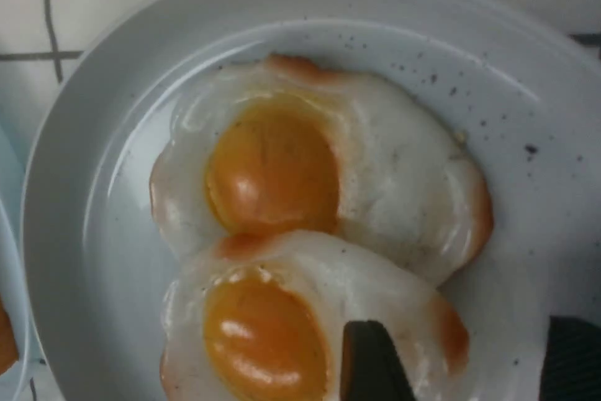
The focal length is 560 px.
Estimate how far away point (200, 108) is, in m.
0.148
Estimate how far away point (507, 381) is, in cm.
13.2
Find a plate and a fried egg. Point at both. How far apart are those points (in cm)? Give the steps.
Plate: pixel (514, 86), depth ≈ 11.1 cm
Fried egg: pixel (307, 150), depth ≈ 13.1 cm
Offset in the image plane ≈ 4.0 cm
Depth offset = 13.1 − 11.1 = 2.0 cm
Straight-line distance = √(offset in the image plane² + depth offset²) = √(4.0² + 2.0²) = 4.5 cm
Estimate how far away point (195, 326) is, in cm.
15.5
